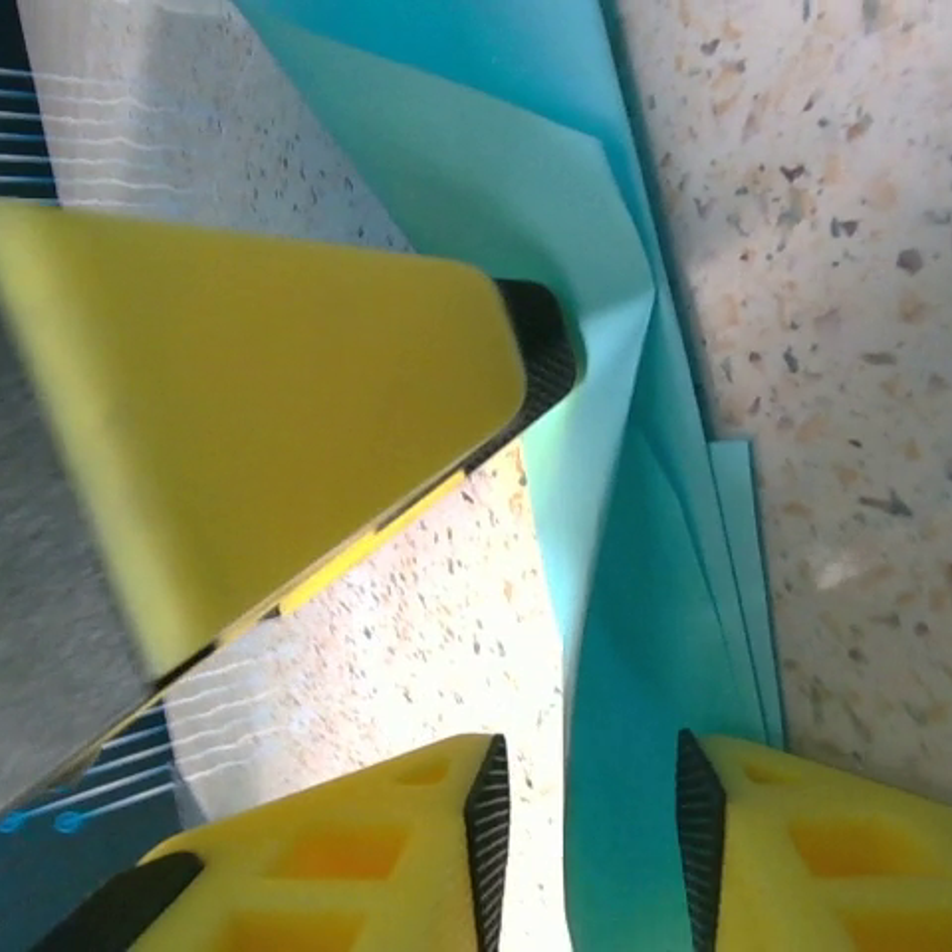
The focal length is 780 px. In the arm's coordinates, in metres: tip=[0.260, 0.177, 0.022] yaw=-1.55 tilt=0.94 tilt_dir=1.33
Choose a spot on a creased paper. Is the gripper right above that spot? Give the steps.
Creased paper: at (639, 595)
Going straight down, the gripper lands at: (675, 734)
Offset right in the picture ~ -0.009 m
Offset up in the picture ~ 0.016 m
Picture right, in the arm's axes = (cos(yaw), sin(yaw)) = (cos(-1.55), sin(-1.55)) = (0.021, -1.000)
Picture up, in the arm's axes = (-sin(yaw), cos(yaw)) = (1.000, 0.021)
Move = offset right * picture right + offset up * picture up = -0.009 * (0.021, -1.000) + 0.016 * (1.000, 0.021) = (0.016, 0.009) m
Target = tip + move = (0.260, 0.177) + (0.016, 0.009) = (0.276, 0.186) m
Length of the move = sqrt(0.016**2 + 0.009**2) = 0.018 m
Lined up (within 0.02 m)? 0.018 < 0.02, so yes
